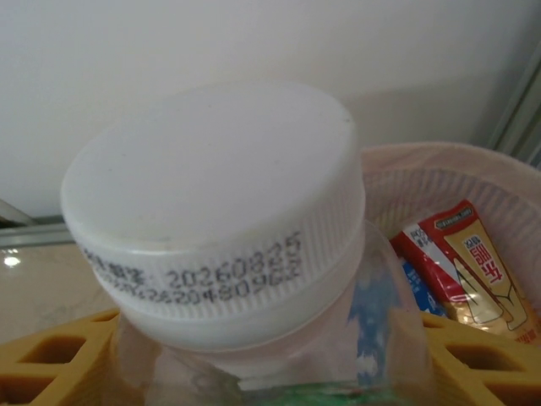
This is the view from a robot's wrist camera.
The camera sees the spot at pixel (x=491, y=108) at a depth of 43.7 cm.
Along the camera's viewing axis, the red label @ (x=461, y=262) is 19.5 cm out.
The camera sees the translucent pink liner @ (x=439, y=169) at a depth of 20.9 cm.
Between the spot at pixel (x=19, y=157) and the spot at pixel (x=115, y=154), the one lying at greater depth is the spot at pixel (x=19, y=157).
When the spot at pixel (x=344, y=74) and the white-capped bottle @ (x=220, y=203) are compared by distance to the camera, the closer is the white-capped bottle @ (x=220, y=203).
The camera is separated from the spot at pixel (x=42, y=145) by 54.5 cm.
